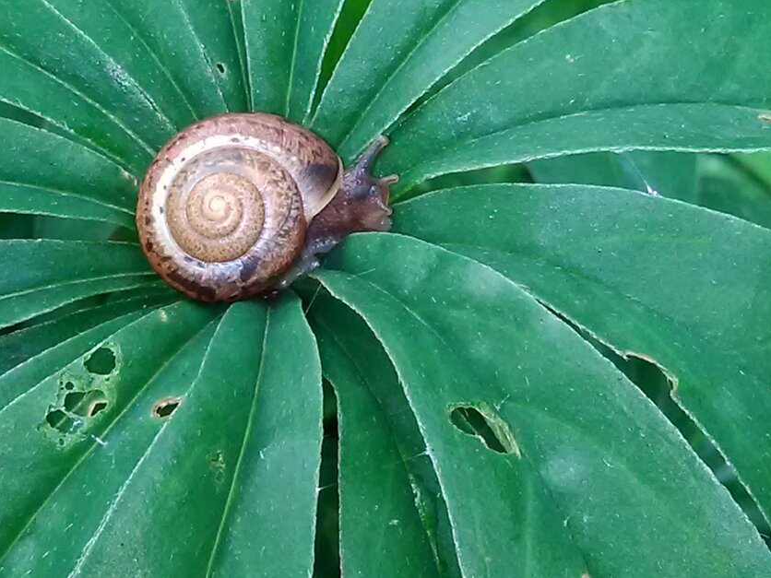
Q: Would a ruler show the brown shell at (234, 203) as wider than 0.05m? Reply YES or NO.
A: NO
